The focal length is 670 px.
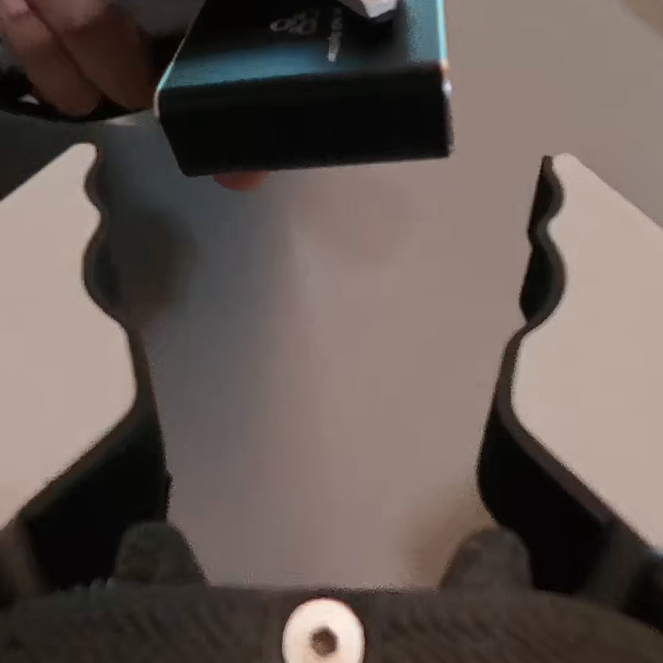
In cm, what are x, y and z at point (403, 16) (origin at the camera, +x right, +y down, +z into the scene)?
(1.5, -6.4, 12.4)

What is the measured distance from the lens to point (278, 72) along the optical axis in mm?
117

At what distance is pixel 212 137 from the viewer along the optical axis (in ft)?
0.411

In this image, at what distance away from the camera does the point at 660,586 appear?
67mm

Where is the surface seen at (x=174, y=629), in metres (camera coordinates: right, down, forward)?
(-0.012, 0.022, 0.057)

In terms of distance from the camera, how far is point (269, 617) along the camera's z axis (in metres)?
0.058

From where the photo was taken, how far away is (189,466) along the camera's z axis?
203mm

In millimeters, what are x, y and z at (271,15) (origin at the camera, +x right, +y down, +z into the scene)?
(-13, -69, 132)

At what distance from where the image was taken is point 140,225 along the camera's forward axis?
0.233 meters

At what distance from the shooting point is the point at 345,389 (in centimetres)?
23.0

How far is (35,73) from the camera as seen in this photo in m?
0.183

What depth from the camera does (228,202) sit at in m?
0.250
